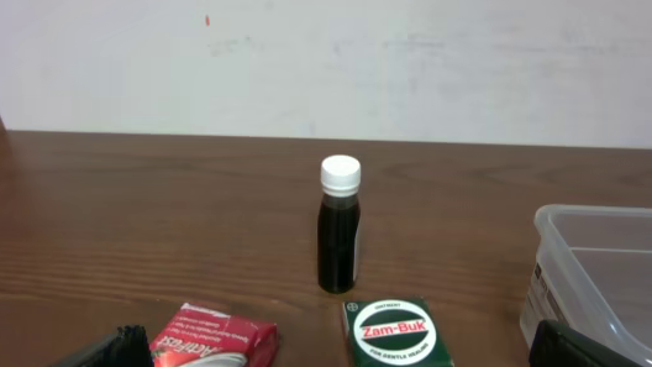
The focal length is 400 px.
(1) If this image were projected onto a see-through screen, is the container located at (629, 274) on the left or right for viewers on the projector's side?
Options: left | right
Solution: right
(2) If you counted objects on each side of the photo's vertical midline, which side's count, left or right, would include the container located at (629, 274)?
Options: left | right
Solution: right
